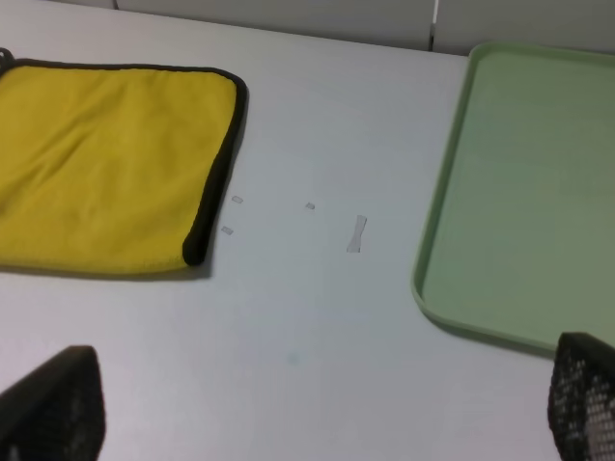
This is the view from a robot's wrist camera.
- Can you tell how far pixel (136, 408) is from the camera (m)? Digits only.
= 0.38
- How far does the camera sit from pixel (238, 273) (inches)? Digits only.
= 18
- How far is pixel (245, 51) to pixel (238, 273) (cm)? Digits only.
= 29
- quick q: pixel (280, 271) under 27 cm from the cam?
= nope
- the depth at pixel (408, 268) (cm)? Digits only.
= 44
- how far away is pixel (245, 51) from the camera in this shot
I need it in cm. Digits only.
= 63
